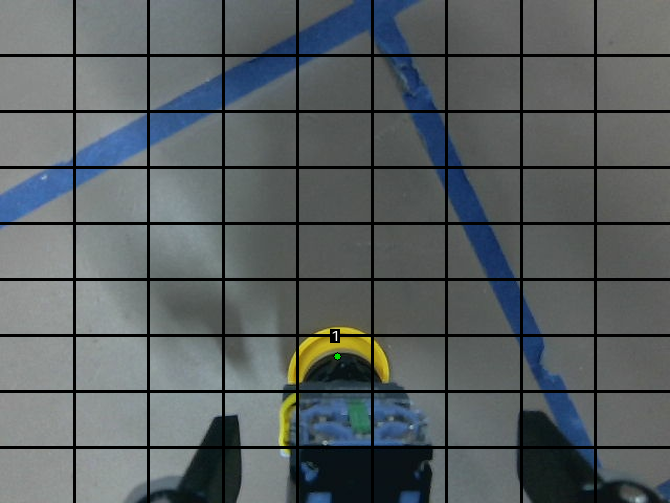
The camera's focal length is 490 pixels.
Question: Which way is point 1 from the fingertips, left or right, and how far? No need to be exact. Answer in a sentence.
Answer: I need to move sideways to line up with point 1, and the move is 13 mm to the left.

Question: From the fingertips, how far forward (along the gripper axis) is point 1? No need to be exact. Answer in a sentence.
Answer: The forward distance from the fingertips along the approach axis to point 1 is 14 mm.

